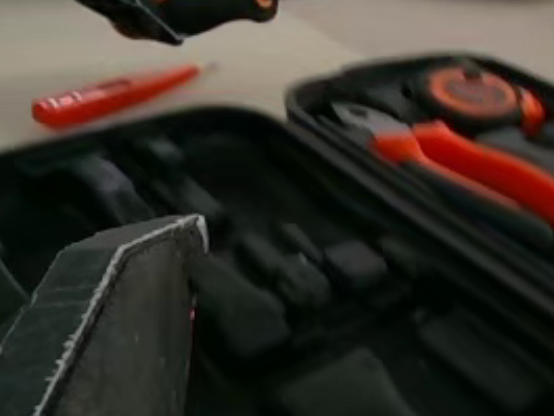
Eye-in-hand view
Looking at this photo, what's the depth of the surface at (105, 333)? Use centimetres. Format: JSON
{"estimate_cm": 7.2}

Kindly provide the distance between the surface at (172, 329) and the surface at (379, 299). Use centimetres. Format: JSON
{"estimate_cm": 19.0}

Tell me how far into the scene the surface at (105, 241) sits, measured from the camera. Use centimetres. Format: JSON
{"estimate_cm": 8.5}

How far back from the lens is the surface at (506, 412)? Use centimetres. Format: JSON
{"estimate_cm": 23.5}

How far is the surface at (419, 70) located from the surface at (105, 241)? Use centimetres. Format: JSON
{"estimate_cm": 37.3}

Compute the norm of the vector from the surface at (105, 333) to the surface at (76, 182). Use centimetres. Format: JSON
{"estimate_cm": 26.8}

